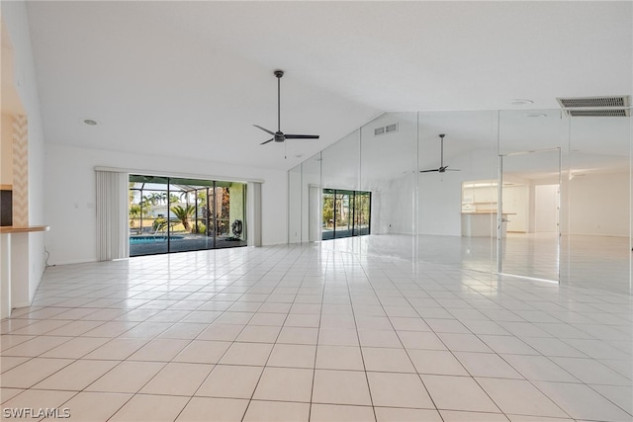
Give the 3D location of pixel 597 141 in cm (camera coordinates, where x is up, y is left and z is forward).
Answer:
(135, -549, 542)

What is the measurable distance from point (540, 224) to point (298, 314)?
1348 centimetres

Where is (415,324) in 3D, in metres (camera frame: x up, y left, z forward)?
(-1.25, -1.09, 3.05)

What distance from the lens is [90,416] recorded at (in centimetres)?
165

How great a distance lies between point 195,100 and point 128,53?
1396 mm

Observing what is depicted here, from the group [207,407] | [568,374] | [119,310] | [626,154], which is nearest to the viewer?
[207,407]

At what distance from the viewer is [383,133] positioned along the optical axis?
7.53 meters

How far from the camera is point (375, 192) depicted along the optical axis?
8711mm

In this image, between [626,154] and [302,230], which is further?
[302,230]

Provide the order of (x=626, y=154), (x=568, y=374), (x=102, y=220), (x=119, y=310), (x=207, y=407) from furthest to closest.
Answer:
(x=102, y=220)
(x=626, y=154)
(x=119, y=310)
(x=568, y=374)
(x=207, y=407)

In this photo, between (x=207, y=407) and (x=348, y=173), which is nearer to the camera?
(x=207, y=407)

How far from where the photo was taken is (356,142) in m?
8.12

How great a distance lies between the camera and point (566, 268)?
5676 mm

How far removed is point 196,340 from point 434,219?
7488mm

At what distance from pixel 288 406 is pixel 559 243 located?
561 cm

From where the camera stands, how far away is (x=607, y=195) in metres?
6.29

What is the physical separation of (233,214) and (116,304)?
8290mm

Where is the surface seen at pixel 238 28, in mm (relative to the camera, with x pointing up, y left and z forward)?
(2260, 959, 3428)

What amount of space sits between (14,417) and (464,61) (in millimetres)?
5357

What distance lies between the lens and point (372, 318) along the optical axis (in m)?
3.21

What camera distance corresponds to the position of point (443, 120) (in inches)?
258

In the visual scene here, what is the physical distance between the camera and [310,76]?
15.6 ft

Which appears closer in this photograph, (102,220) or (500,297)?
(500,297)
